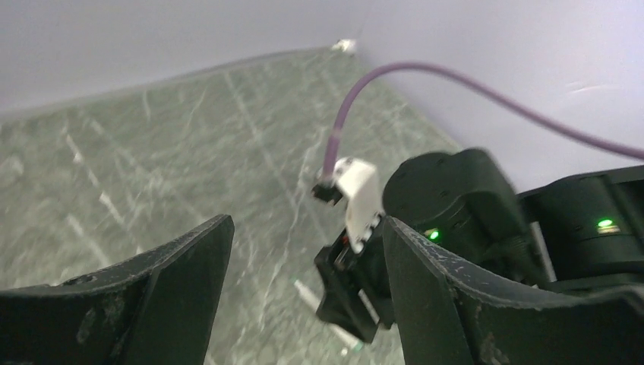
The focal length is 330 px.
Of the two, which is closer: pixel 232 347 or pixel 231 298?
pixel 232 347

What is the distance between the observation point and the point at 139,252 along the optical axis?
369mm

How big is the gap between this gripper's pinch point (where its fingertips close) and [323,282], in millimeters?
159

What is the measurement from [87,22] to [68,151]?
17.1 centimetres

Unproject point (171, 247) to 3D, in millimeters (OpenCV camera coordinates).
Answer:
(-47, 20, 101)

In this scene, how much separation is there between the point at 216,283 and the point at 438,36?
0.724m

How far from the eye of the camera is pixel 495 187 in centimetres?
18.1

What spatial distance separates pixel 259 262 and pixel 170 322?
0.323 metres

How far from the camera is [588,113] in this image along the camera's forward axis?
0.560 m

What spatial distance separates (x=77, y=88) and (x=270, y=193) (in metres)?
0.324

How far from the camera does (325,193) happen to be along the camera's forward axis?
28.1 cm

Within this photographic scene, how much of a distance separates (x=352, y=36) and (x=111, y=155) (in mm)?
640

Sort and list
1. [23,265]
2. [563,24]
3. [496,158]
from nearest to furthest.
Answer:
[23,265] < [563,24] < [496,158]

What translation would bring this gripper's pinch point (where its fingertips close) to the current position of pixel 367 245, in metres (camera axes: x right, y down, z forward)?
(0.046, 0.035, 0.129)

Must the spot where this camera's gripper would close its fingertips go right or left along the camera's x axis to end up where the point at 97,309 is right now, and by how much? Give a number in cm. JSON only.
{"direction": "left", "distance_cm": 3.5}

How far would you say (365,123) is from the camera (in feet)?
2.120

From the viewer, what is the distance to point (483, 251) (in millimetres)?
205

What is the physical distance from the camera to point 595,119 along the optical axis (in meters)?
0.558

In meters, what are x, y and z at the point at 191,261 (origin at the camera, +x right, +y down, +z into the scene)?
(-0.041, 0.024, 0.103)

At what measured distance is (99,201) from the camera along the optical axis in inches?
15.38

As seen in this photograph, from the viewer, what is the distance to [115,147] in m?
0.441

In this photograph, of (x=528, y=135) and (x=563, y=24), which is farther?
(x=528, y=135)

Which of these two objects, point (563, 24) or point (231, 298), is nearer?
point (231, 298)

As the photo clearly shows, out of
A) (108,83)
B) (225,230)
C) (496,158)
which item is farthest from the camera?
(496,158)

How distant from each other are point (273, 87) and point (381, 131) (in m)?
0.225

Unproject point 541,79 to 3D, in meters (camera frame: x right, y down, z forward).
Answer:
(0.400, -0.191, 0.590)

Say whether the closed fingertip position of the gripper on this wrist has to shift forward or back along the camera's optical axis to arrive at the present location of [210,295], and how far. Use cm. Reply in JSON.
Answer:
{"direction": "back", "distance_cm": 2.8}
